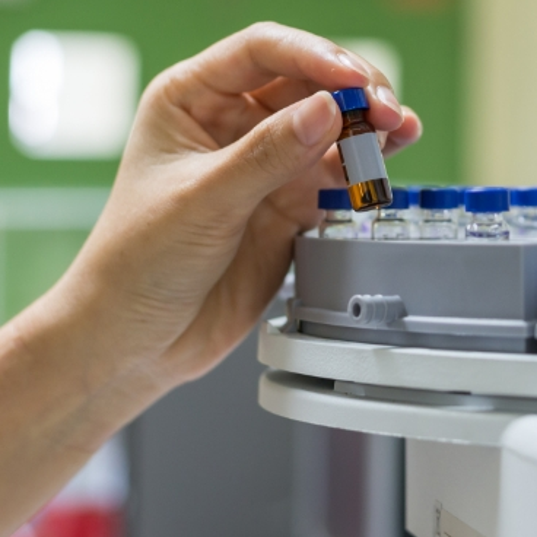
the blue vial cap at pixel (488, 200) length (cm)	1.1
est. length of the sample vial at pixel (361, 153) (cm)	3.3
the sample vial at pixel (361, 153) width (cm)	1.1
